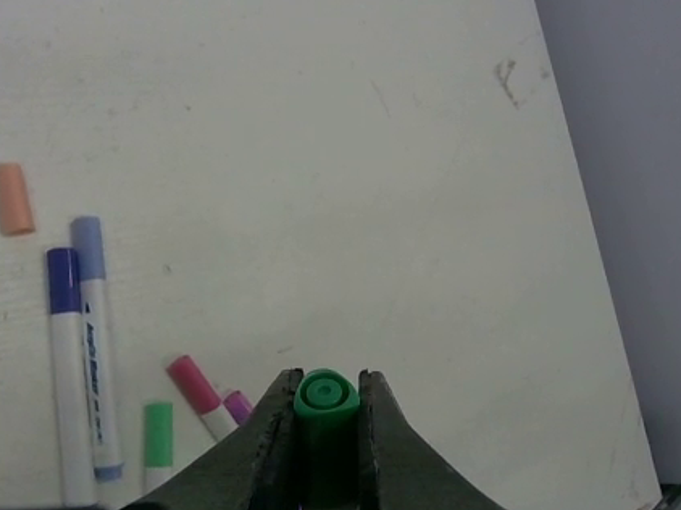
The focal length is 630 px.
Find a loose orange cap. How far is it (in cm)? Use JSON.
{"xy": [12, 197], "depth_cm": 27.4}
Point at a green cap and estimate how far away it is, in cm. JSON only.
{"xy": [326, 399], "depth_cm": 12.3}
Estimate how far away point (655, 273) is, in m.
0.658
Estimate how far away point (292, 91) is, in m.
0.404
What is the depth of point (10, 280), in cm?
27.7
